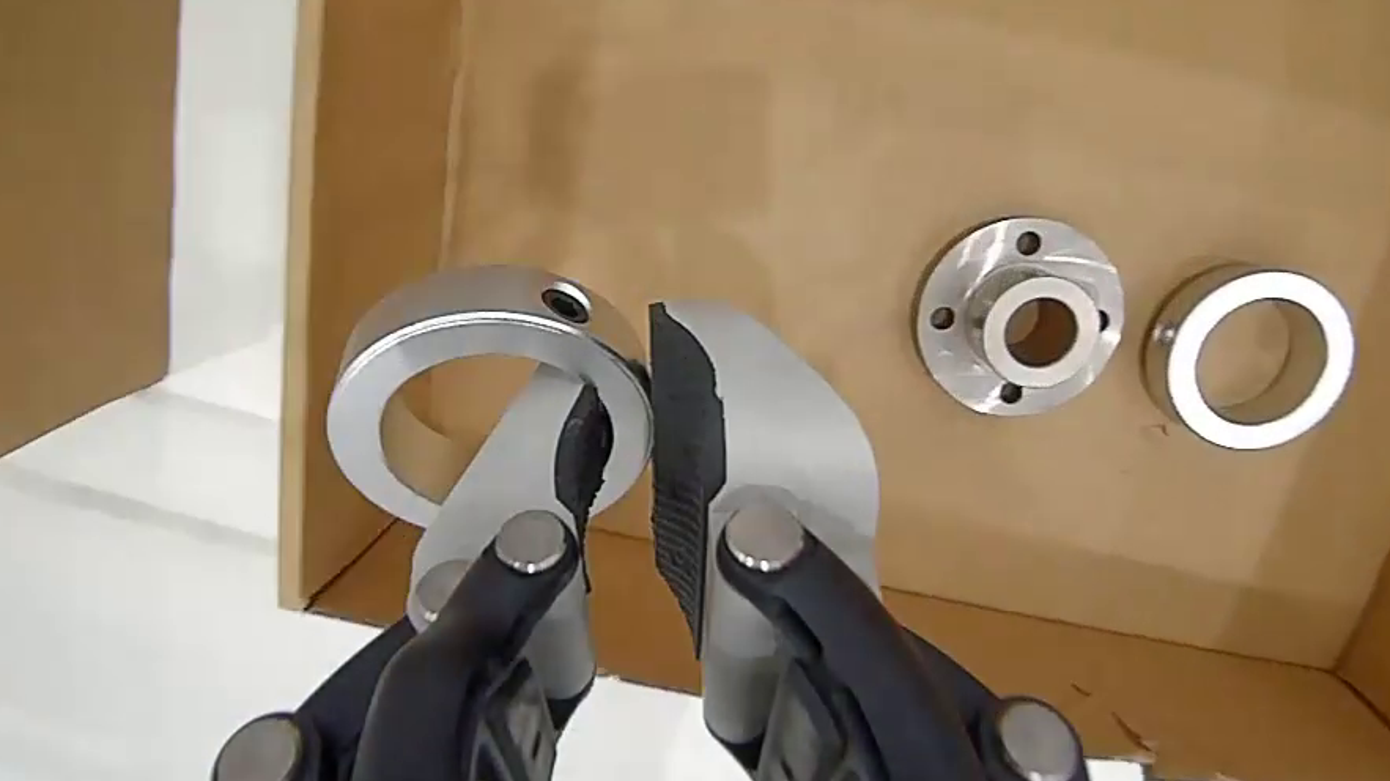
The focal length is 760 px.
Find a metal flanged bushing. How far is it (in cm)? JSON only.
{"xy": [1020, 306], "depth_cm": 20.1}
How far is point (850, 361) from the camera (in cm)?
21.9
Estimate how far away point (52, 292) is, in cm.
19.7
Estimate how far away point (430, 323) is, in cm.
11.0
